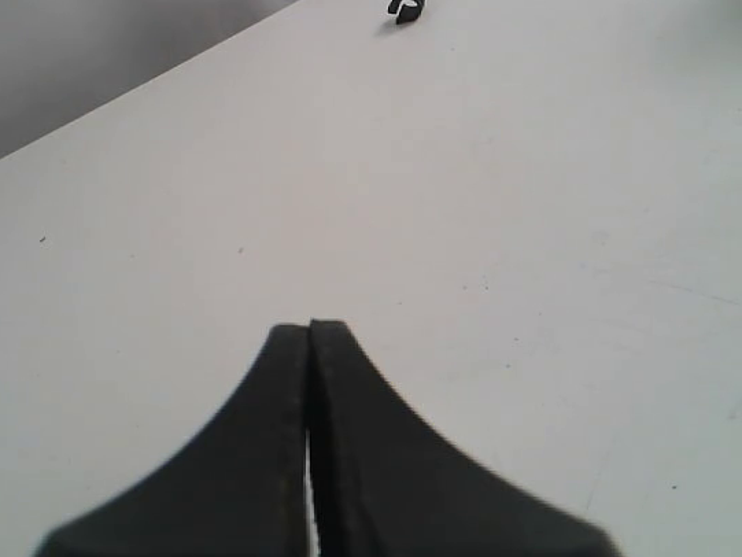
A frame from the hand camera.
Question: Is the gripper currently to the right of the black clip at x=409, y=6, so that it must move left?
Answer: nope

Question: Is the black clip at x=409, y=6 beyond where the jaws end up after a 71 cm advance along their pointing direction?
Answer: nope

